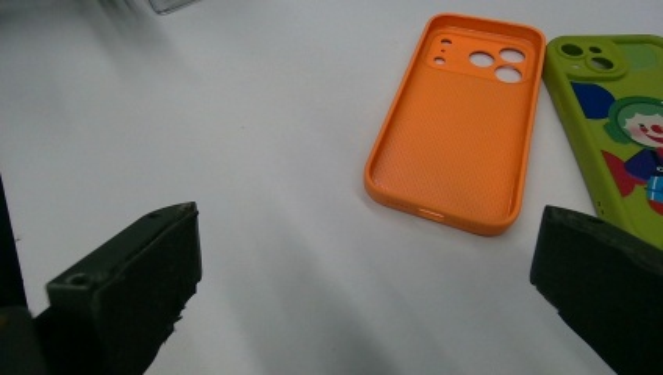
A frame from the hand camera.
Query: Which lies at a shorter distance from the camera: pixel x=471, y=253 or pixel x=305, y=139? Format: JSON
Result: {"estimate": "pixel x=471, y=253"}
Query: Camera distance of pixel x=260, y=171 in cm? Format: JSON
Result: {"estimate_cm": 19.0}
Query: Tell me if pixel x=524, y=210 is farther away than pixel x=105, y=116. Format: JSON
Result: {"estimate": false}
